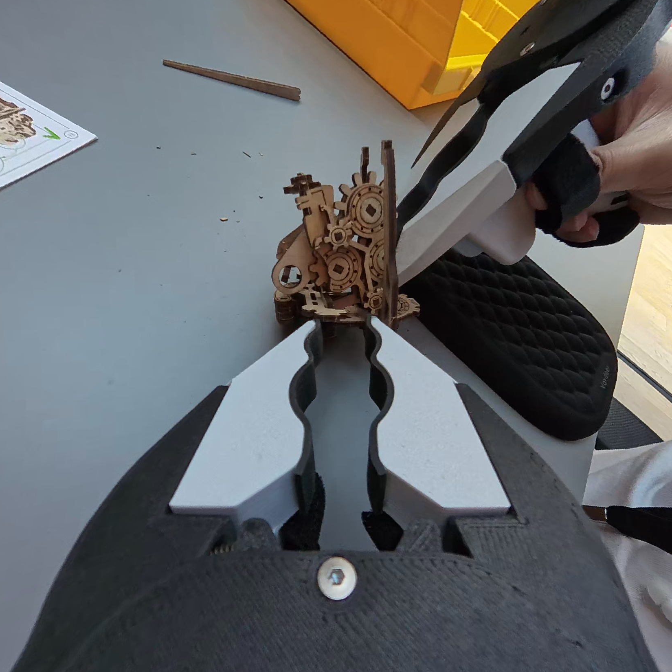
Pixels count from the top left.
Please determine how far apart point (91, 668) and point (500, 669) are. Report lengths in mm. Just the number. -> 52
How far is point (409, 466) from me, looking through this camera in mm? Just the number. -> 70
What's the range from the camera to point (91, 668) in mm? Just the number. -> 41
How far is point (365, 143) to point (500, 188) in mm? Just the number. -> 216
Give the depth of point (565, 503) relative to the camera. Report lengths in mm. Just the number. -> 61
